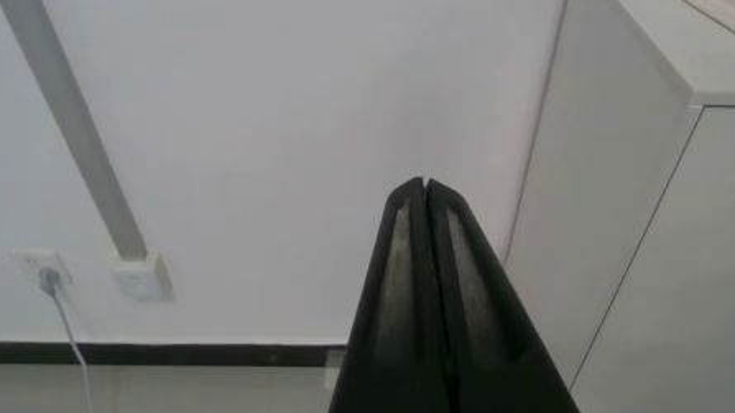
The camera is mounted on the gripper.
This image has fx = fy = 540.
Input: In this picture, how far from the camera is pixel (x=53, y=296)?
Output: 32.7 inches
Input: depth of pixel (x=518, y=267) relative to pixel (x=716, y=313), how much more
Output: 10.7 inches
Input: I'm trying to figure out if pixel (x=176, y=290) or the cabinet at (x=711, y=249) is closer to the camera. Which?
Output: the cabinet at (x=711, y=249)
